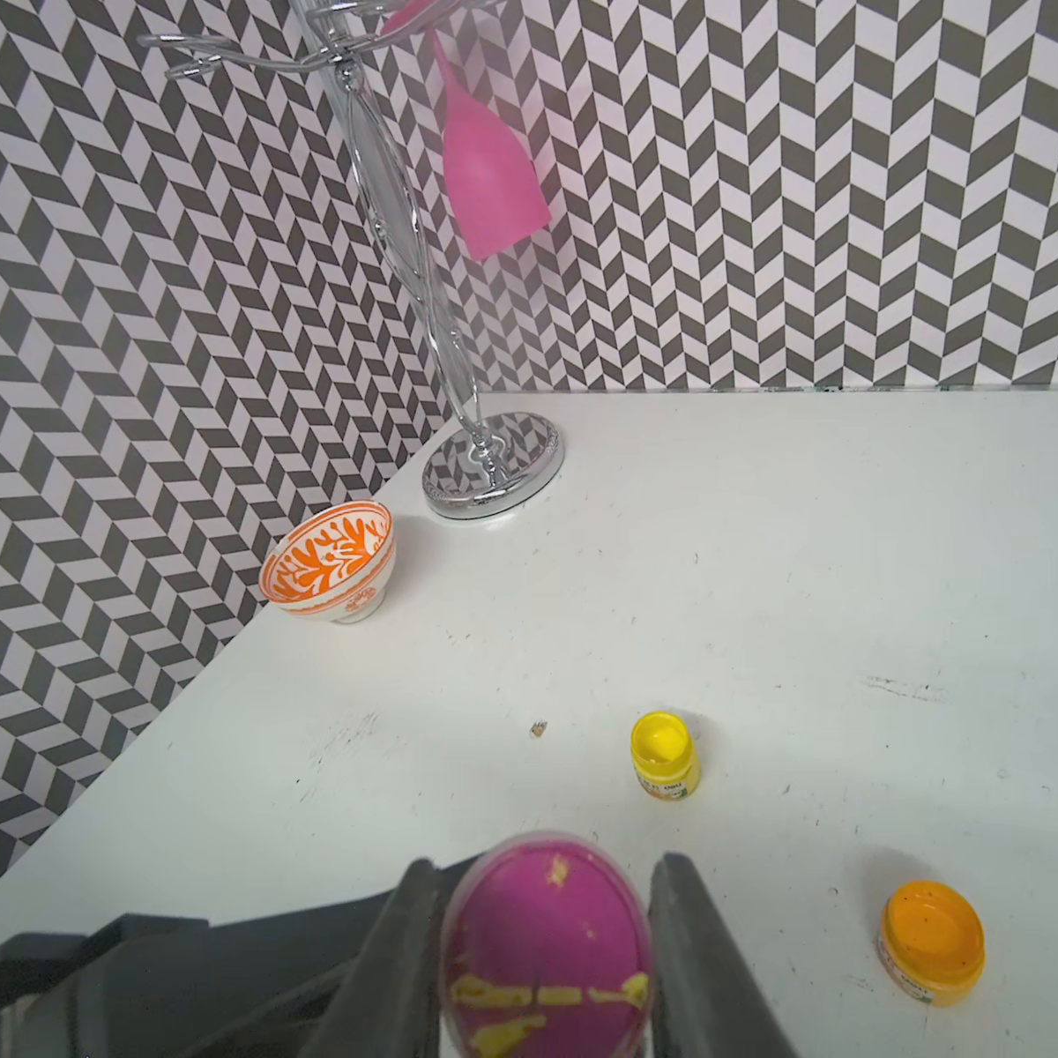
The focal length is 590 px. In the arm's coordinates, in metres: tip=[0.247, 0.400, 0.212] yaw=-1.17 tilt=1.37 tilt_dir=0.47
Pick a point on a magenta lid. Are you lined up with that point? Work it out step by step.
Magenta lid: pixel (543, 951)
Spot straight below the gripper: (542, 913)
Gap right in the image ≈ -0.001 m
Gap up in the image ≈ -0.005 m
Image right, in the arm's axes = (cos(yaw), sin(yaw)) = (cos(-1.17), sin(-1.17)) = (0.390, -0.921)
Image up, in the arm's axes = (-sin(yaw), cos(yaw)) = (0.921, 0.390)
Move = gap right × image right + gap up × image up = -0.001 × (0.390, -0.921) + (-0.005) × (0.921, 0.390) = (-0.005, -0.001) m
Target = tip + move = (0.247, 0.400) + (-0.005, -0.001) = (0.242, 0.399) m
Distance to move = √((-0.005)² + (-0.001)²) = 0.005 m
Lined up (within 0.02 m)? 0.005 < 0.02, so yes
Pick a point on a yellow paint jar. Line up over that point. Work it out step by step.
Yellow paint jar: pixel (664, 754)
Spot straight below the gripper: (542, 913)
Gap right in the image ≈ 0.013 m
Gap up in the image ≈ 0.133 m
Image right, in the arm's axes = (cos(yaw), sin(yaw)) = (cos(-1.17), sin(-1.17)) = (0.390, -0.921)
Image up, in the arm's axes = (-sin(yaw), cos(yaw)) = (0.921, 0.390)
Move = gap right × image right + gap up × image up = 0.013 × (0.390, -0.921) + 0.133 × (0.921, 0.390) = (0.128, 0.040) m
Target = tip + move = (0.247, 0.400) + (0.128, 0.040) = (0.375, 0.440) m
Distance to move = √(0.128² + 0.040²) = 0.134 m
Lined up to begin with (within 0.02 m)? 0.134 ≥ 0.02, so no
